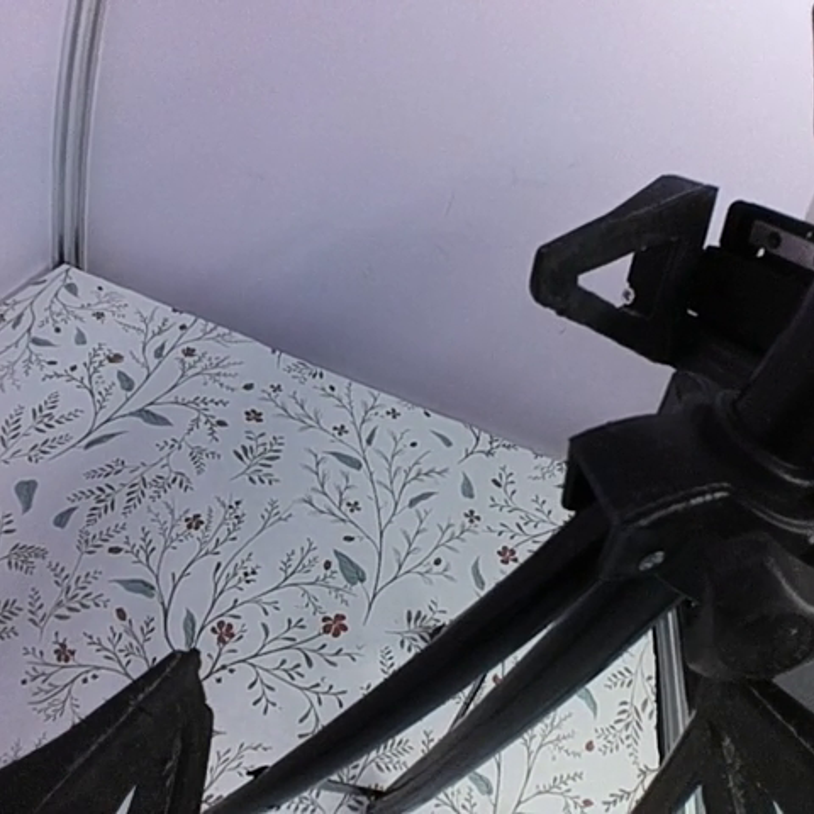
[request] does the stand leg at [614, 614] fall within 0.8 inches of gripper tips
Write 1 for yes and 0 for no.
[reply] 0
